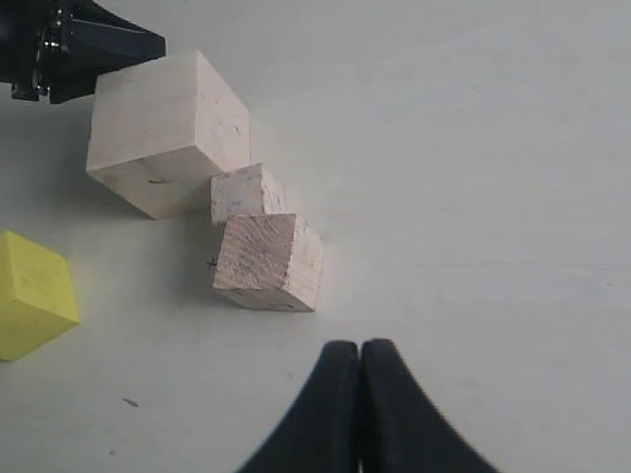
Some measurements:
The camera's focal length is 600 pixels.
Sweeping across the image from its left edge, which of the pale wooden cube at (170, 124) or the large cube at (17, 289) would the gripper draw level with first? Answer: the large cube
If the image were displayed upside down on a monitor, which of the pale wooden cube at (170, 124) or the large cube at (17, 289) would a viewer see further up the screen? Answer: the large cube
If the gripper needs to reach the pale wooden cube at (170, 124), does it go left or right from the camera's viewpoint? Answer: left
